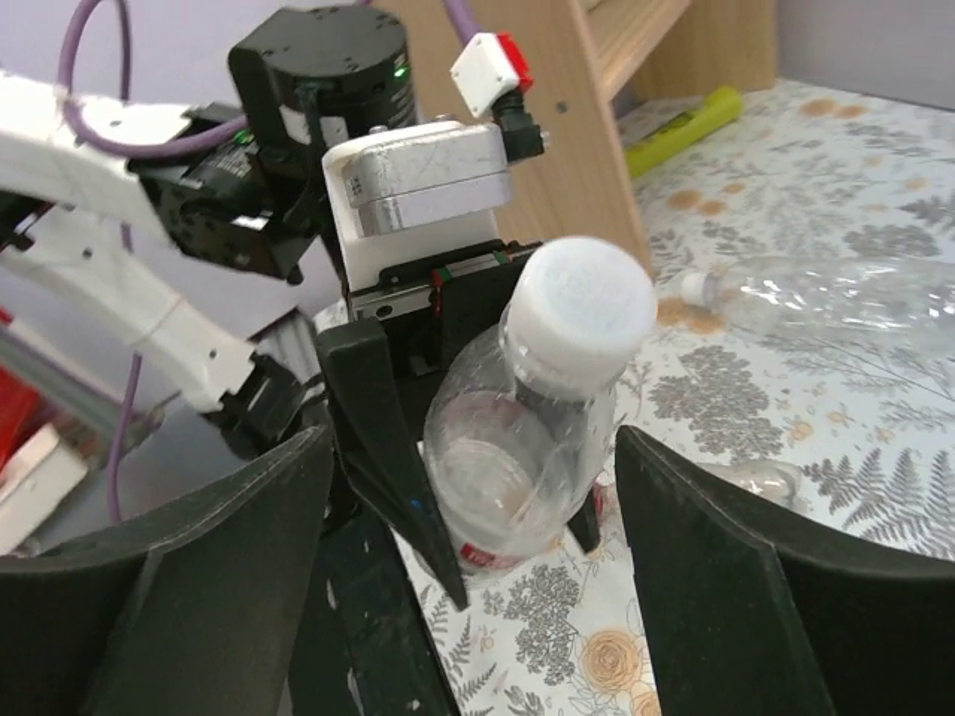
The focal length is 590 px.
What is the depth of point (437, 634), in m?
0.45
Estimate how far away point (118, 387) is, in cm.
81.0
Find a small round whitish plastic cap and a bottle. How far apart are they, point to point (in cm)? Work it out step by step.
Small round whitish plastic cap: pixel (582, 313), depth ≈ 13.0 cm
Bottle: pixel (518, 424), depth ≈ 17.5 cm
Offset in the image plane ≈ 3.1 cm
Depth offset = 17.5 − 13.0 = 4.5 cm
Distance = √(offset in the image plane² + depth offset²) = √(3.1² + 4.5²) = 5.5 cm
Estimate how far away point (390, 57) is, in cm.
21.1
